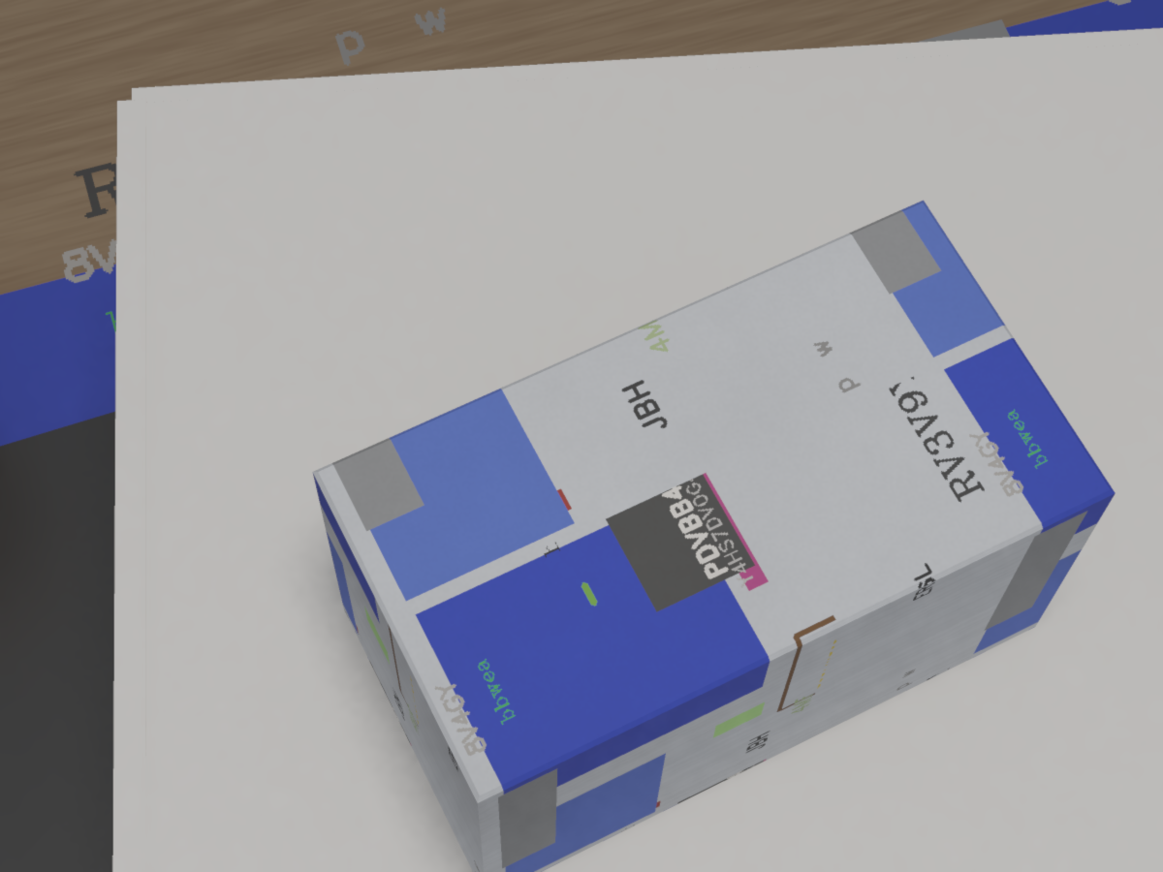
Estimate the camera's range to pixel [421, 83]. (in centimeters) Roughly is fine. Tell me briefly. From the lens, pixel [421, 83] is about 51 centimetres away.
In the actual world, pixel [1030, 829] is how far from the box at [707, 540], in centimeters? Roughly is fine. Tell me briefly. Taking depth into account, pixel [1030, 829] and the box at [707, 540] are 10 centimetres apart.
Okay, pixel [409, 346] versus pixel [1000, 451]: which one's closer to the camera? Tell me briefly. Comparing pixel [409, 346] and pixel [1000, 451], the smaller distance from the camera belongs to pixel [1000, 451].
depth of the box at [707, 540]
(in centimeters) Roughly is fine. Tell me briefly. Along the camera's viewing axis, the box at [707, 540] is 38 centimetres out.
Report the point-to-point distance between pixel [358, 745] and pixel [111, 577]. (in centimeters) Roughly is fine. Tell me briefly. A string stretched from pixel [358, 745] to pixel [111, 577] would measure 22 centimetres.
the depth at pixel [1030, 829], in centimeters? Roughly is fine. Tell me briefly. Measured from the camera, pixel [1030, 829] is 44 centimetres away.
